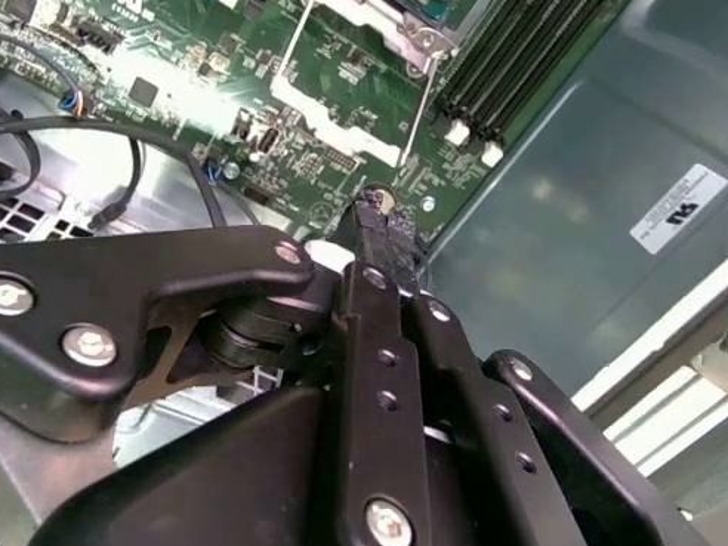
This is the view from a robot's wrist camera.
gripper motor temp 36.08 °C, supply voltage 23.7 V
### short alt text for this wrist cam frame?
Gripper reaching into an open computer chassis

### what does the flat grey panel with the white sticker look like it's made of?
It looks like sheet metal.

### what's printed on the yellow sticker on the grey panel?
The sticker is white, with small text and a black logo

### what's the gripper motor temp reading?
The gripper motor temp is 36.08 °C.

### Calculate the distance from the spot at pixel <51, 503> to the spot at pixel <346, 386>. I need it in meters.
0.039 m

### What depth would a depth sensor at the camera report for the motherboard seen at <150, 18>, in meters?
0.245 m

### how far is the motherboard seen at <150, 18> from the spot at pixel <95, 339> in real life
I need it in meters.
0.218 m

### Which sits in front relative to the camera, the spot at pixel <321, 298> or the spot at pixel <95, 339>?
The spot at pixel <95, 339>

